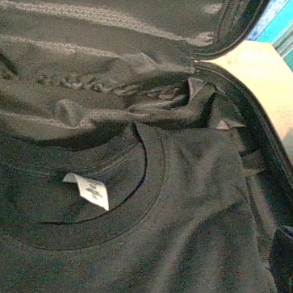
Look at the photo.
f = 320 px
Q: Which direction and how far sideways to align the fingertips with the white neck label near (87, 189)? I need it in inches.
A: Should be 1.1 in to the left.
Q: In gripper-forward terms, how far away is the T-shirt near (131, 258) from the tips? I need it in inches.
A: 4.2 in ahead.
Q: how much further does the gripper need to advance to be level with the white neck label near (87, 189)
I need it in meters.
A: 0.126 m more.
